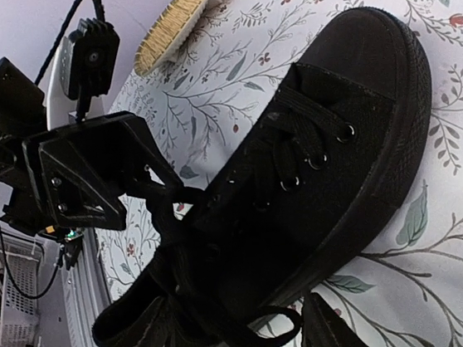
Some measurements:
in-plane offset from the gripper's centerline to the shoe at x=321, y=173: Right 4cm, up 3cm.
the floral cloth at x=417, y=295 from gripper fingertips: 8cm.
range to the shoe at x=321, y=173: 12cm.
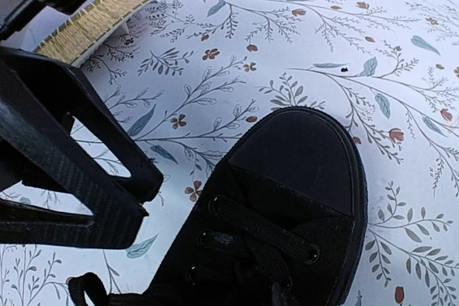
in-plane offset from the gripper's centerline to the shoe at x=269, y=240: Right 2cm, up 2cm.
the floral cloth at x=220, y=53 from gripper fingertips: 21cm.
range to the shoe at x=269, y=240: 10cm.
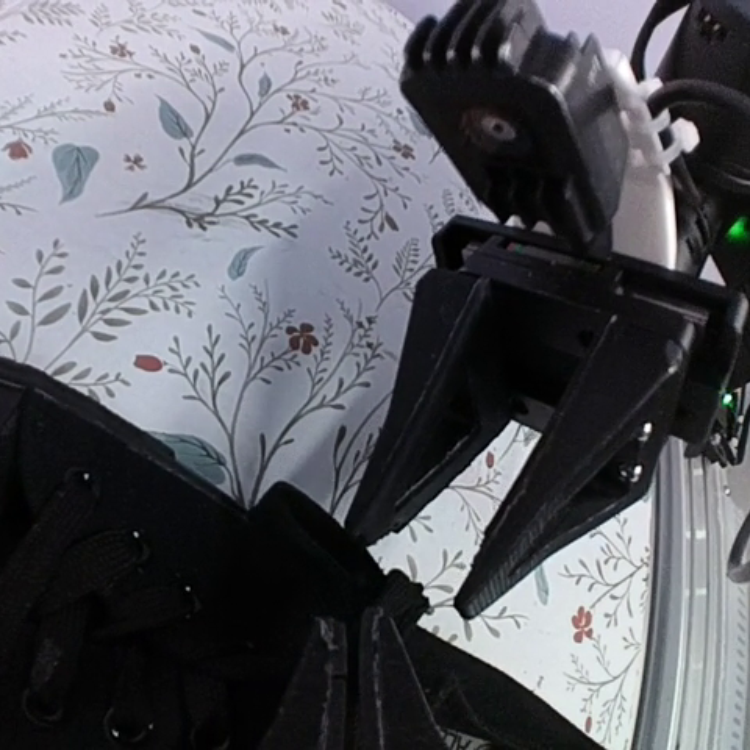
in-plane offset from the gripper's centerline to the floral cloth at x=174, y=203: Left 7cm, up 6cm.
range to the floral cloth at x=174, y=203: 20cm.
